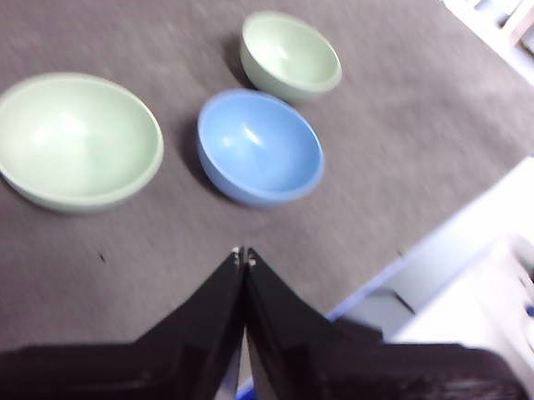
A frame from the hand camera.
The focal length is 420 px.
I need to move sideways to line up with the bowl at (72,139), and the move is 6 in to the left.
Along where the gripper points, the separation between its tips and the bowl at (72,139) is 11 in.
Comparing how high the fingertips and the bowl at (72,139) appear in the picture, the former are lower.
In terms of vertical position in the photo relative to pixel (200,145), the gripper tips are further down.
